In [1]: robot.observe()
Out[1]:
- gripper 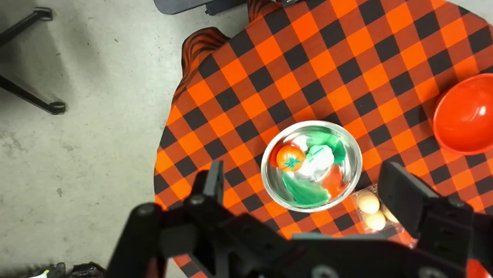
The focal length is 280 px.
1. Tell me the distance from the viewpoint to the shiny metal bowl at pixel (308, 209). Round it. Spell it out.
Sixty centimetres
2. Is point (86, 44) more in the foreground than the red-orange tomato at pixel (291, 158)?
No
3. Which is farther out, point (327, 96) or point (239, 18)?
Point (239, 18)
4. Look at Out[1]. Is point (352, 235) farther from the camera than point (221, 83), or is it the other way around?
Point (352, 235)
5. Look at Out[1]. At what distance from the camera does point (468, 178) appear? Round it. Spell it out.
Sixty-five centimetres
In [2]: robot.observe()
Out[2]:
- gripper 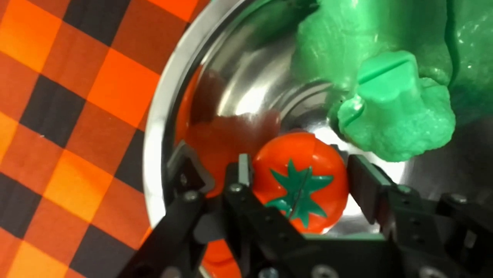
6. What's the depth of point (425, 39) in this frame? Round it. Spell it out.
Fourteen centimetres
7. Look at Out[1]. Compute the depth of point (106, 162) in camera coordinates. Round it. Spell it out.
One hundred forty-nine centimetres
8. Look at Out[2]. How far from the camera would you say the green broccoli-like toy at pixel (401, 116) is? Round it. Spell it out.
Fourteen centimetres
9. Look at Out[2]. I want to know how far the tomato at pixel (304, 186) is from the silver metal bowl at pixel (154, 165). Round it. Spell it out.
Eight centimetres
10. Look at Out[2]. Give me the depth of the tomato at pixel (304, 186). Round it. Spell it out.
Fifteen centimetres
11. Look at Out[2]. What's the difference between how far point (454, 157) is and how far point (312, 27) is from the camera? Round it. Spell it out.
Three centimetres
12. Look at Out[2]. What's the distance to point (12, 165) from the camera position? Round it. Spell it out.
Twenty-two centimetres
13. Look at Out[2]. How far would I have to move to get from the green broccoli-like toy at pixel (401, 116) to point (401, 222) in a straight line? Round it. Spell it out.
Seven centimetres
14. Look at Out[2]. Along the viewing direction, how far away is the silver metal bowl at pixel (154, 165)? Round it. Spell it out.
Thirteen centimetres
